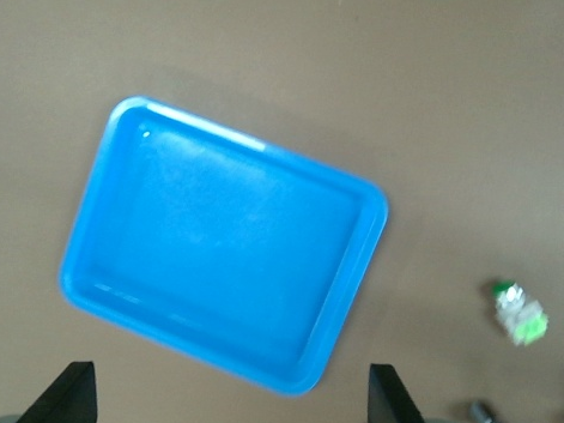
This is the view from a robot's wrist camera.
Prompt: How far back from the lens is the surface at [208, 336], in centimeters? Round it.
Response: The surface at [208, 336] lies at roughly 56 centimeters from the camera.

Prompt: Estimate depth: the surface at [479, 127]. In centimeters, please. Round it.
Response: The camera sees the surface at [479, 127] at a depth of 53 centimeters.

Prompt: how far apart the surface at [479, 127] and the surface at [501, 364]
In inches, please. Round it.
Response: The vector from the surface at [479, 127] to the surface at [501, 364] has a length of 11 inches.

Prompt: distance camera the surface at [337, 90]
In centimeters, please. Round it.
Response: From the viewpoint of this photo, the surface at [337, 90] is 53 centimeters away.

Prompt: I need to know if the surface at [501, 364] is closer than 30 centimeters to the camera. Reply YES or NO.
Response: NO

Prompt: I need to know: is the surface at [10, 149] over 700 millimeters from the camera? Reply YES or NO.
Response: NO

